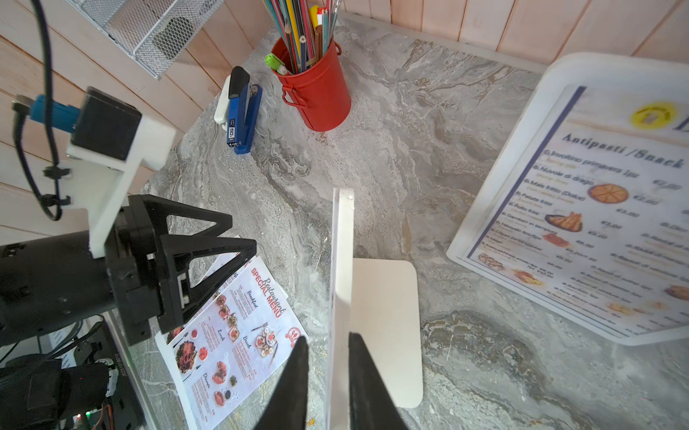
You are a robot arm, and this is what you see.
> distance from point column 152, row 90 to point column 293, row 302 in m? No need to be exact.
0.50 m
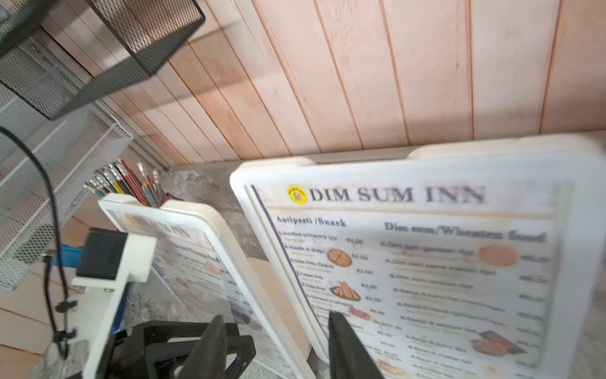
> distance from point column 458, row 285 to point column 201, row 99 in m? No need to be exact.
0.49 m
